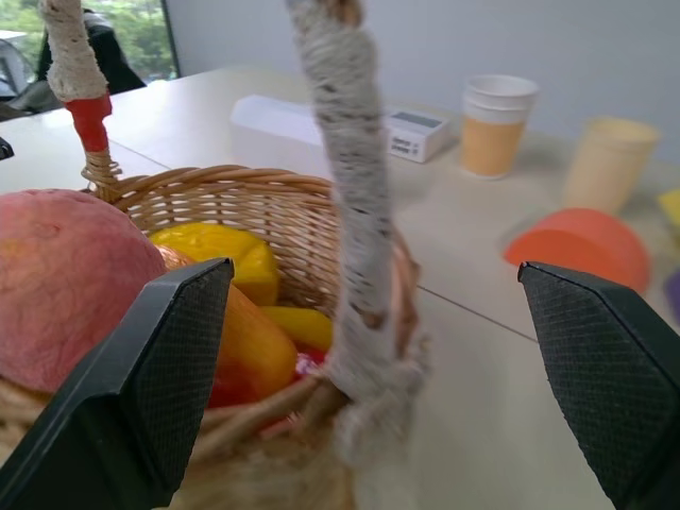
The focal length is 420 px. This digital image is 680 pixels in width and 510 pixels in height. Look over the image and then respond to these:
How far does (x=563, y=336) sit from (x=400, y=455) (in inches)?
3.79

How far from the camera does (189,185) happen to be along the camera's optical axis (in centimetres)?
25.8

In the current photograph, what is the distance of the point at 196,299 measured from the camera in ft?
0.263

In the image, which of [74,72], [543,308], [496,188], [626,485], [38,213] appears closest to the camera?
[626,485]

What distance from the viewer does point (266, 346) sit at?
0.582 feet

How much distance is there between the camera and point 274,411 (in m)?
0.113

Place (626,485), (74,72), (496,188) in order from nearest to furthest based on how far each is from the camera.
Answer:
(626,485)
(74,72)
(496,188)

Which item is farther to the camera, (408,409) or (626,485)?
(408,409)

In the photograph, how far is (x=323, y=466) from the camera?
0.131m

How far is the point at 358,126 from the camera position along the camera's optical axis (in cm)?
8.9

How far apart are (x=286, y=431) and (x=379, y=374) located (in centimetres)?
3.0

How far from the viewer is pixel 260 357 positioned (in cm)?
17.3

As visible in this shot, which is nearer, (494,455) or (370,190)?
(370,190)

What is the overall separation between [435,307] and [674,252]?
0.766 feet

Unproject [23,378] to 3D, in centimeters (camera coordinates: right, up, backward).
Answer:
(-9.0, -3.6, -12.0)

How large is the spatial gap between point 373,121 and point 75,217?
0.105 metres

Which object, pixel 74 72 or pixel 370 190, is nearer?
pixel 370 190

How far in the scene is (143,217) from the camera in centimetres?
25.3

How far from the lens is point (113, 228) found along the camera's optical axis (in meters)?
0.140

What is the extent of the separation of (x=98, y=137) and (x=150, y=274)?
0.397ft

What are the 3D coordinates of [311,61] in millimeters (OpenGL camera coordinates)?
(-5, 40, -86)

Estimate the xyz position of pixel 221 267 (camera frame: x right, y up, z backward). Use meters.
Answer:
(-0.026, -0.003, -0.095)

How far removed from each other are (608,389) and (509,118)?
0.431 m
